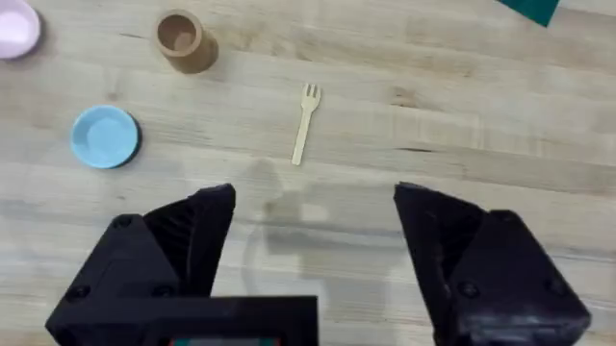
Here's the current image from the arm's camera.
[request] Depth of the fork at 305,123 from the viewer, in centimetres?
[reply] Around 46.7 centimetres.
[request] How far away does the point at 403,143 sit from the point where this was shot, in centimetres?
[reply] Around 48.1 centimetres.
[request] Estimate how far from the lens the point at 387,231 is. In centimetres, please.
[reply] Around 46.9 centimetres.
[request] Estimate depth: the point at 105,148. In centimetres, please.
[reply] Around 44.1 centimetres.
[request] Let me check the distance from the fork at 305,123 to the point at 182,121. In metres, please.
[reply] Around 0.160 metres.
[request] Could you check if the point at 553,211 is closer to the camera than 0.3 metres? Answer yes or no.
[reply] No.
